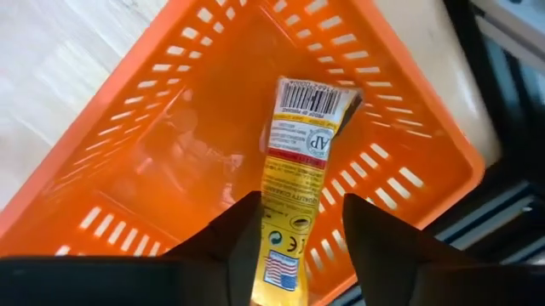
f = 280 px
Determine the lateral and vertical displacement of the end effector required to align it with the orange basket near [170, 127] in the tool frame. Correction is 7 centimeters to the left and 2 centimeters up.
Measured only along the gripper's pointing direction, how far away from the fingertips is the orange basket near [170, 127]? Still 5 centimeters.
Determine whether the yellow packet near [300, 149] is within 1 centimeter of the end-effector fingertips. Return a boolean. False
